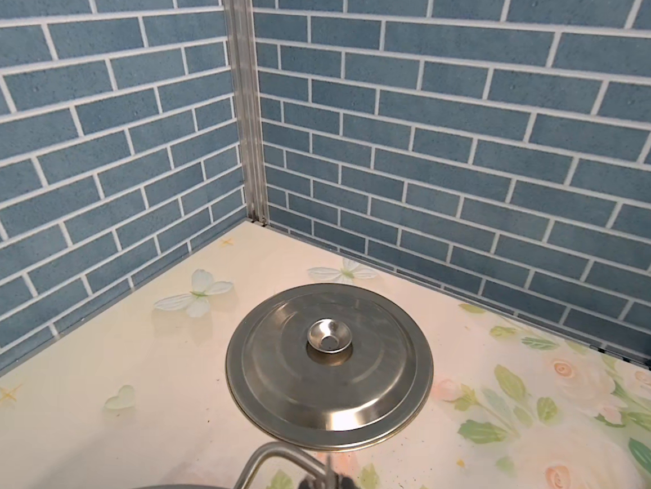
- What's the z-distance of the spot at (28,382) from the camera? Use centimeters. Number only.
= 44
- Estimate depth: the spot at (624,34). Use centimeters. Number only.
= 40
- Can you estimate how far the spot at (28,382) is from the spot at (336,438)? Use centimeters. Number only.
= 37
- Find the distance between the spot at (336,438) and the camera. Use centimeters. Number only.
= 39
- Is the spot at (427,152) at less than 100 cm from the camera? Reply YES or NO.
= YES
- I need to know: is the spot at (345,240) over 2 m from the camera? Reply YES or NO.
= NO
